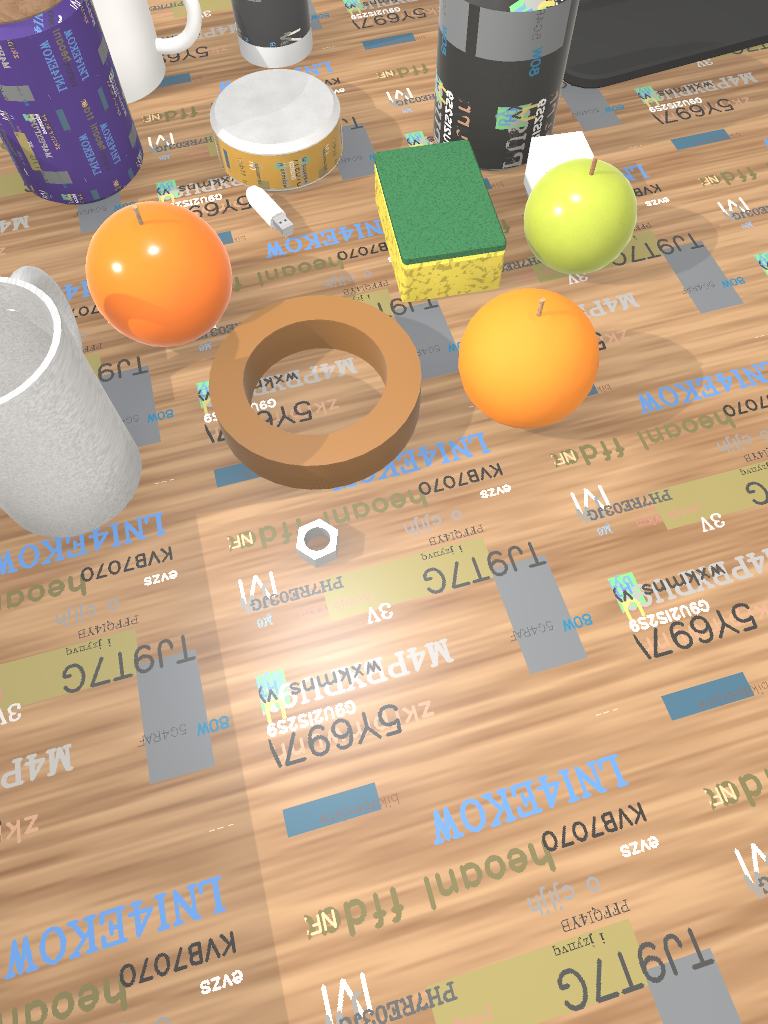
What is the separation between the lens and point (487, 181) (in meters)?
0.49

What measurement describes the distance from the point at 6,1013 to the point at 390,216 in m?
0.42

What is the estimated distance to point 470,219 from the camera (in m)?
0.42

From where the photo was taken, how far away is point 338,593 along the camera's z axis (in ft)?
1.16

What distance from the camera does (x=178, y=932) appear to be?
0.29 m

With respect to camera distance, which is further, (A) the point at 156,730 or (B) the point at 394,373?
(B) the point at 394,373

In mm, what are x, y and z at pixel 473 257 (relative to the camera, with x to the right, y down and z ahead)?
(51, -145, 415)

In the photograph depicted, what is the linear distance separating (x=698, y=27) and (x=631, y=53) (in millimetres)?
63

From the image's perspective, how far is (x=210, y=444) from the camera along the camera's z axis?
394 mm

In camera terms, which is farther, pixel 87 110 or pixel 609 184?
pixel 87 110

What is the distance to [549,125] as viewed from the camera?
1.559 ft

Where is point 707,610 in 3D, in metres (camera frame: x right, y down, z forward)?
(0.153, 0.047, 0.347)

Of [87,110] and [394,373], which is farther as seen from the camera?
[87,110]

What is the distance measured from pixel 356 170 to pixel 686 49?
266 mm

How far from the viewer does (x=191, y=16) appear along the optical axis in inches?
20.05

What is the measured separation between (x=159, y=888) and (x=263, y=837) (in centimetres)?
4.5

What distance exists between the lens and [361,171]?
1.618ft
